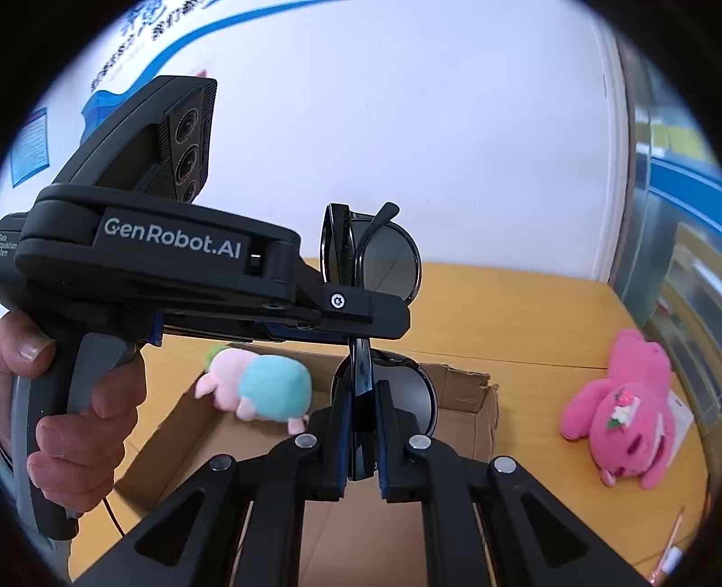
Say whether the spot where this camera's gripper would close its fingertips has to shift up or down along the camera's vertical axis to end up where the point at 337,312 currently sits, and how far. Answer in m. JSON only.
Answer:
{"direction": "up", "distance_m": 0.037}

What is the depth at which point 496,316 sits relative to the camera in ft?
1.876

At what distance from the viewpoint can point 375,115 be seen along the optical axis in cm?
60.7

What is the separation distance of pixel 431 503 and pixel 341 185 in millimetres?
827

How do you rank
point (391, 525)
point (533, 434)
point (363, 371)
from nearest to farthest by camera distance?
point (363, 371) → point (391, 525) → point (533, 434)

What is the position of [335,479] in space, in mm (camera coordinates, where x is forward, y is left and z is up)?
(66, 8, -46)

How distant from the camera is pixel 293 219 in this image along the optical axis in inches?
34.28

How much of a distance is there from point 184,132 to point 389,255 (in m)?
0.113

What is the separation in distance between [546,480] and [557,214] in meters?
0.676

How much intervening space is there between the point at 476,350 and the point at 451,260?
0.383 meters

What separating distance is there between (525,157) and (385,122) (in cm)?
38.4

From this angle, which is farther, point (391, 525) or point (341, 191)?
point (341, 191)

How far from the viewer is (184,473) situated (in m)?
0.314

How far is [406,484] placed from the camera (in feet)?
0.209

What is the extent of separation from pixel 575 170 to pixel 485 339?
1.800ft

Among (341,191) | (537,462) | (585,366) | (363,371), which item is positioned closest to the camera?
(363,371)

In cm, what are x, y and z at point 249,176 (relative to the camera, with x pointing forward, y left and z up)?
(81.3, 38.8, 46.7)

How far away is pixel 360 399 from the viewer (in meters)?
0.111

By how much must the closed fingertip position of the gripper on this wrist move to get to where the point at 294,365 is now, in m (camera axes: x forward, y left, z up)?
(0.241, 0.095, -0.036)

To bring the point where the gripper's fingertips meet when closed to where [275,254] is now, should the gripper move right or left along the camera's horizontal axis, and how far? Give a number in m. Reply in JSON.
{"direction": "left", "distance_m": 0.021}

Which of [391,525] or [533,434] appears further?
[533,434]

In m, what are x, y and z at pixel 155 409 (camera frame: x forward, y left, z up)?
(0.424, 0.424, -0.198)

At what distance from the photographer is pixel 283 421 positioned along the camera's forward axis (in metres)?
0.347

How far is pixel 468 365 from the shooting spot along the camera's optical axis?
467 mm

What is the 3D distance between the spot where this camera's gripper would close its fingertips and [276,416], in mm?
262

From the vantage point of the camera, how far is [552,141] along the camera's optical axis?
0.493 metres
